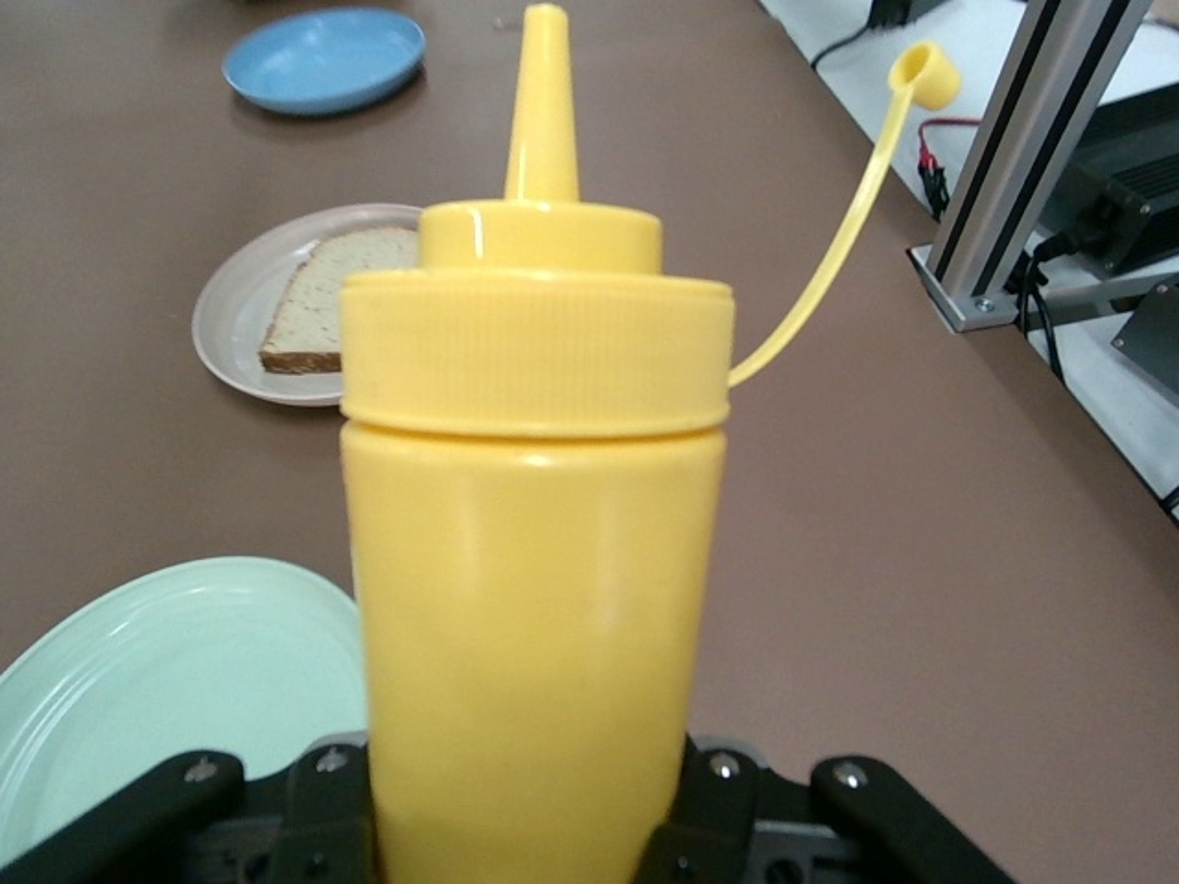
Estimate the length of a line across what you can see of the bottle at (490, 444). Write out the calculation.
True span ≈ 4.9 cm
Edges: (341, 443), (722, 447)
Span in the image = √((722 − 341)² + (447 − 443)²) = 381 px
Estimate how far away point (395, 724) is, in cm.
9.5
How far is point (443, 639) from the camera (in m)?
0.087
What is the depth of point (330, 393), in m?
0.440
